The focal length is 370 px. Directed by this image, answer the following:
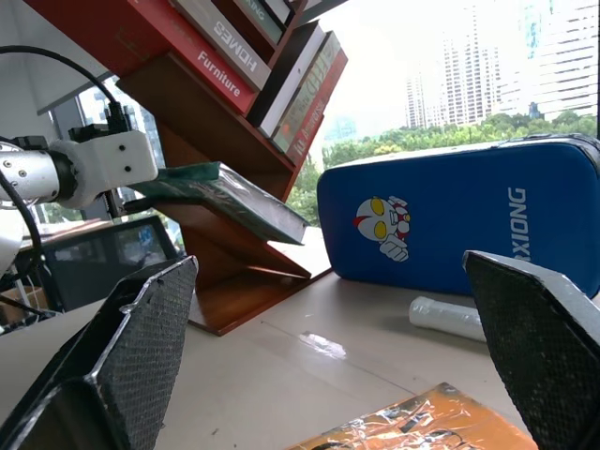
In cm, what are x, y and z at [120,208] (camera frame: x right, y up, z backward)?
(-19.9, 1.8, -42.2)

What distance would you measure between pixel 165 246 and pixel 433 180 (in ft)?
3.013

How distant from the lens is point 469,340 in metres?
0.327

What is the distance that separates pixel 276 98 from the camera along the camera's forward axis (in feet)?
1.507

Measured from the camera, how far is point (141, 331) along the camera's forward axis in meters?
0.069

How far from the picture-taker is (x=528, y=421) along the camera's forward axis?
0.074 m

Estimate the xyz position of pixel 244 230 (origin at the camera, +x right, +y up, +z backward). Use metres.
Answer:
(-0.064, -0.007, -0.472)

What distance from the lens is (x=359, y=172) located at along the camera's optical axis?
454mm

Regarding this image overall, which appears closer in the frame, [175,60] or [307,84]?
[175,60]

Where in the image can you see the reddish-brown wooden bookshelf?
(235, 282)

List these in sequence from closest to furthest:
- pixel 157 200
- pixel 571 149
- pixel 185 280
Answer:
pixel 185 280, pixel 571 149, pixel 157 200

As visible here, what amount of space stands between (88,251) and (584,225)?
1083mm

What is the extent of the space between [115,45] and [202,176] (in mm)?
174

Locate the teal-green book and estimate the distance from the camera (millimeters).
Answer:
(225, 191), 380 millimeters

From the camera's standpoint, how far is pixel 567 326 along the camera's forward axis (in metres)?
0.062

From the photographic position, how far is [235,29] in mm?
448

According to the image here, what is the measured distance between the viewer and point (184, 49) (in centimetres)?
37.4

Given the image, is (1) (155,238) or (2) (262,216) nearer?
(2) (262,216)

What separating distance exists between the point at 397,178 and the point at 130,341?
15.30 inches
